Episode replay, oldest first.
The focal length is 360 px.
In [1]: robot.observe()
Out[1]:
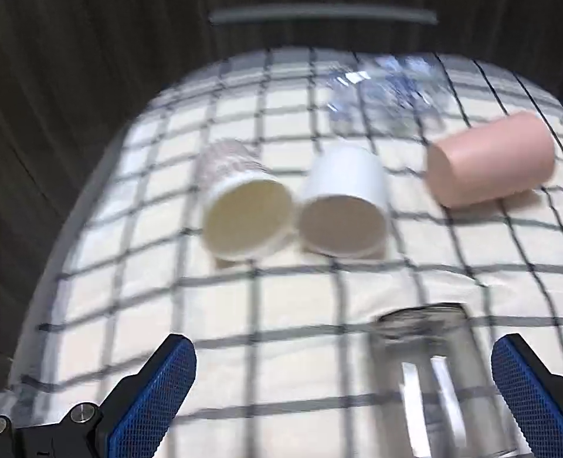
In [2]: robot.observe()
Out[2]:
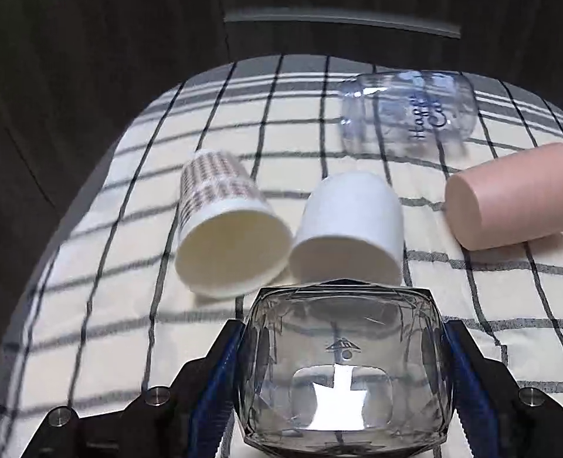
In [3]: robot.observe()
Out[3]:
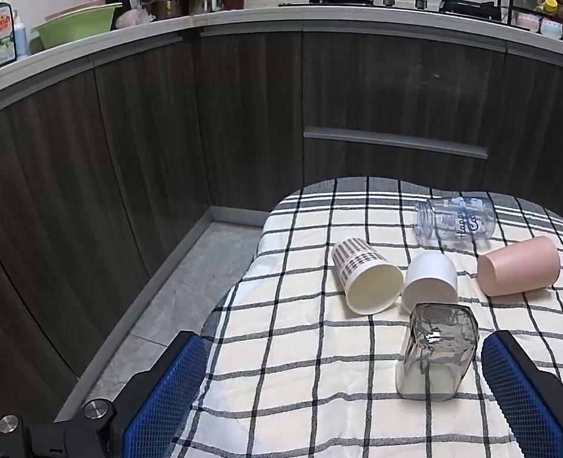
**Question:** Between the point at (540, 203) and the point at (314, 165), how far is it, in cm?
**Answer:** 77.6 centimetres.

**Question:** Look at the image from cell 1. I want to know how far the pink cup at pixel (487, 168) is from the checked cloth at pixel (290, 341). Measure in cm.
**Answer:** 20.0 centimetres.

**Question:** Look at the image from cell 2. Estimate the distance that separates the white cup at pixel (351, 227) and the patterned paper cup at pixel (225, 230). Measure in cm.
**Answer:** 7.0 centimetres.

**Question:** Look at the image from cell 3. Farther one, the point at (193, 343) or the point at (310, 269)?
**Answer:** The point at (310, 269).

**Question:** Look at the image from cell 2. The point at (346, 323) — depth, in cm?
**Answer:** 9.4 centimetres.

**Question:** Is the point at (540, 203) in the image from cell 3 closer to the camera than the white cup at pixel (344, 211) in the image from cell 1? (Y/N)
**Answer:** N.

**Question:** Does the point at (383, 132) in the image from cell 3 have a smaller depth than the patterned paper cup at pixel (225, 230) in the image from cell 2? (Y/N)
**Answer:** N.

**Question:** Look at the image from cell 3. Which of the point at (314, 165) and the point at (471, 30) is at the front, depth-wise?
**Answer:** The point at (471, 30).

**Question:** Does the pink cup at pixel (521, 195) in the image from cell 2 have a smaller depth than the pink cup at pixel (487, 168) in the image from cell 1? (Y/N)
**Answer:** Y.

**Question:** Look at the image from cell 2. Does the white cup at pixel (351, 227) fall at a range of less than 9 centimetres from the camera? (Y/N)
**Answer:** N.

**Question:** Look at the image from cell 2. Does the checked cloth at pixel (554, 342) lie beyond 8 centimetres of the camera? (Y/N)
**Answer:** Y.

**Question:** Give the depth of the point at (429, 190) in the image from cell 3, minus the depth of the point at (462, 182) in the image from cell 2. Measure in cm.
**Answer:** 43.9 centimetres.

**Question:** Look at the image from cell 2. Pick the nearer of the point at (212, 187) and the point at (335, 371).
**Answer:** The point at (335, 371).

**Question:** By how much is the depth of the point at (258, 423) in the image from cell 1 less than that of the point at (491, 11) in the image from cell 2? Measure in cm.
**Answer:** 41.6 centimetres.

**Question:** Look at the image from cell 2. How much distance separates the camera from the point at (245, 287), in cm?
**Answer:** 23.7 centimetres.

